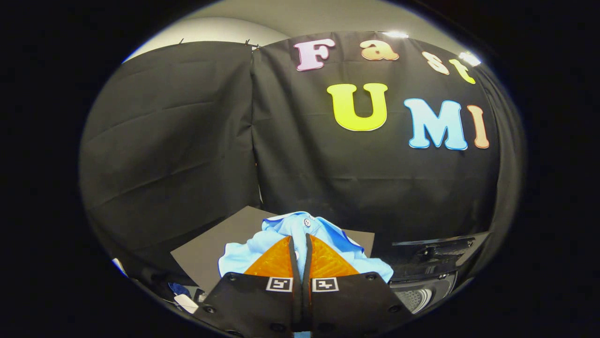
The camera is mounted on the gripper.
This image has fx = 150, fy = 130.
Find how much deeper the cloth wall at 187,141 is than the flat board at 211,244 in this image. (Unit: cm)
27.2
Find how much deeper the spot at 259,121 is than the spot at 184,112 in this image. (Unit: cm)
31.5
Find how much deeper the spot at 196,144 is than the spot at 196,256 in this image. (Unit: cm)
35.9
Find how much deeper the spot at 382,226 is than the spot at 223,121 in this image. (Unit: cm)
11.7
How far apart, point to point, are the spot at 382,226 and the flat board at 211,244, in cm?
87.9
